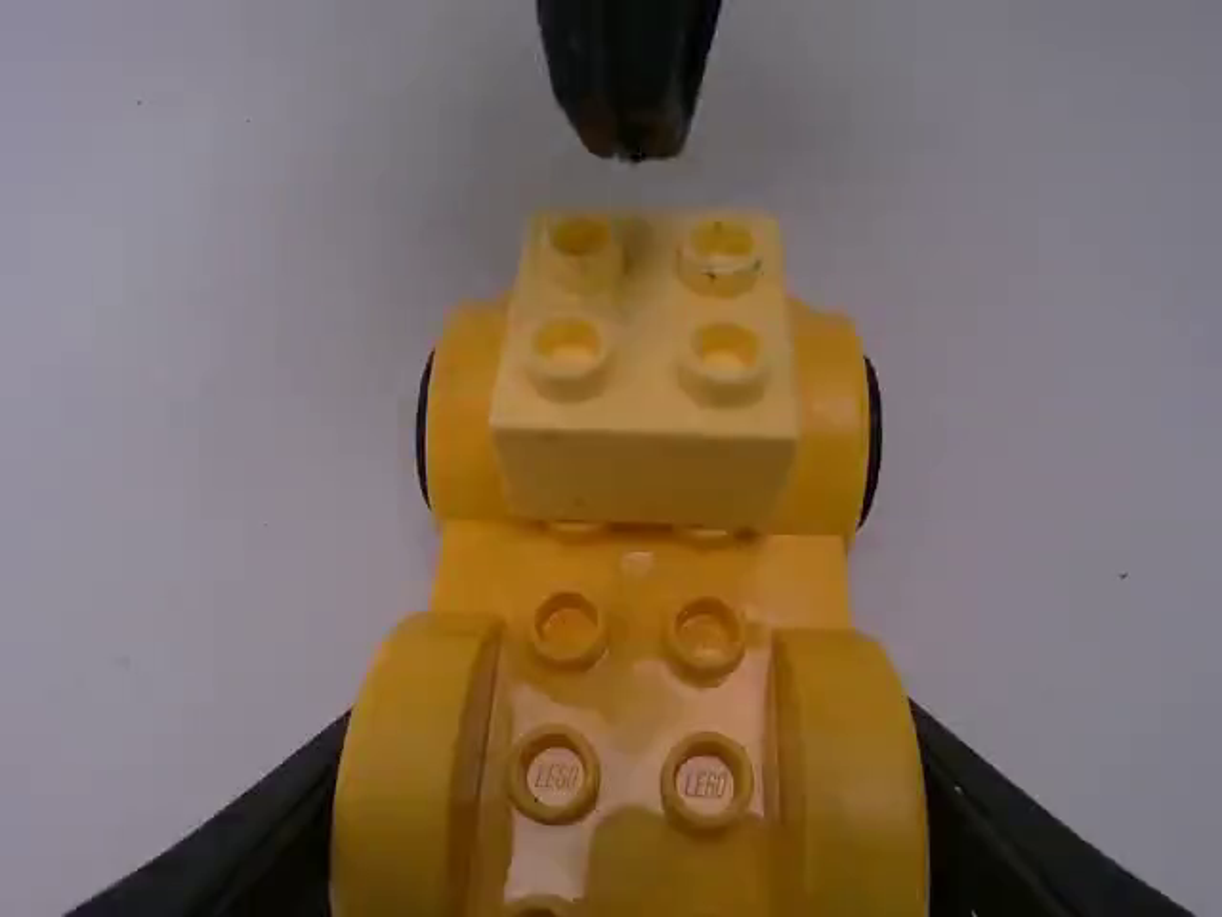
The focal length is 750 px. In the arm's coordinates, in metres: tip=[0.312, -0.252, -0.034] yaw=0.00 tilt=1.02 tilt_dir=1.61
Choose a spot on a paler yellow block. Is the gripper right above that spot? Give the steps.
Paler yellow block: pixel (642, 363)
Where the gripper would land: (631, 736)
Gap right in the picture ~ 0.004 m
Gap up in the picture ~ 0.033 m
Picture right, in the arm's axes = (cos(yaw), sin(yaw)) = (cos(0.00), sin(0.00)) = (1.000, 0.000)
Picture up, in the arm's axes = (-sin(yaw), cos(yaw)) = (0.000, 1.000)
Move = gap right * picture right + gap up * picture up = 0.004 * (1.000, 0.000) + 0.033 * (0.000, 1.000) = (0.004, 0.033) m
New position = tip + move = (0.312, -0.252) + (0.004, 0.033) = (0.316, -0.219) m
Length of the move = sqrt(0.004**2 + 0.033**2) = 0.033 m
Lined up (within 0.02 m)? 0.033 >= 0.02, so no
